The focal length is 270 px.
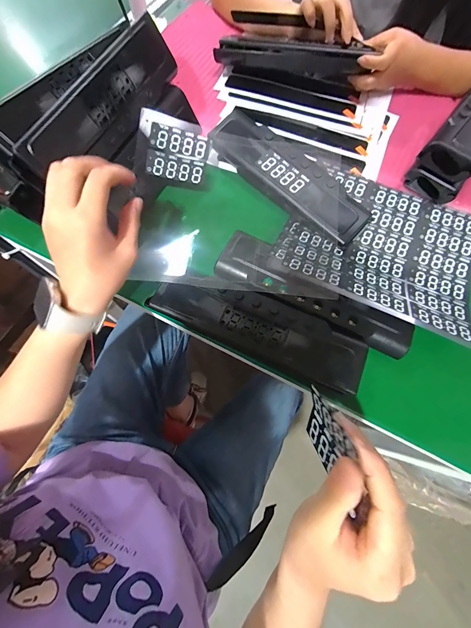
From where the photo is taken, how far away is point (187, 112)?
38.5 centimetres

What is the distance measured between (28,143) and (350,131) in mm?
438

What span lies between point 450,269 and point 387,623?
4.620 ft

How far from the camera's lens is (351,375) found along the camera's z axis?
292mm

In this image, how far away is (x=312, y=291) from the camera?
31.2 cm

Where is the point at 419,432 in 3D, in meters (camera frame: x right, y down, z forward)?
(0.210, 0.135, 0.308)

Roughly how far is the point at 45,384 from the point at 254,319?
0.238 metres

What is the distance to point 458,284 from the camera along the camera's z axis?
0.356 metres

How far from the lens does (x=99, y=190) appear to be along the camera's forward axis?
22.6cm

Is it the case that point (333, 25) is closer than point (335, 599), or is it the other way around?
point (333, 25)

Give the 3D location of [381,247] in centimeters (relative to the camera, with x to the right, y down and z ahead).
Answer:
(20.1, -9.1, 37.2)

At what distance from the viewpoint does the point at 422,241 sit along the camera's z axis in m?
0.373

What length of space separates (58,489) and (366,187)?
1.704 feet

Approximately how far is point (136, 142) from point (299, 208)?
225mm

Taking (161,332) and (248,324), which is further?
(161,332)

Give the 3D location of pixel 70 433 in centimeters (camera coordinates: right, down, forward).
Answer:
(-28.4, 20.6, 46.5)

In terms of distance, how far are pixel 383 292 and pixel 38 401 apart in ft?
1.366

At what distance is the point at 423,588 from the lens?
0.979 m

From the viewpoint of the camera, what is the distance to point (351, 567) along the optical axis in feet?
0.534

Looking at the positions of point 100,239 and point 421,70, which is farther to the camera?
point 421,70

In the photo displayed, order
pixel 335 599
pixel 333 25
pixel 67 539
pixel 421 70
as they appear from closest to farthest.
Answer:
pixel 67 539
pixel 333 25
pixel 421 70
pixel 335 599

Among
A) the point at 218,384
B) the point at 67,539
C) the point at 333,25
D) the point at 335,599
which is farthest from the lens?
the point at 335,599

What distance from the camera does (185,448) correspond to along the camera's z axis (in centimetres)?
53.0
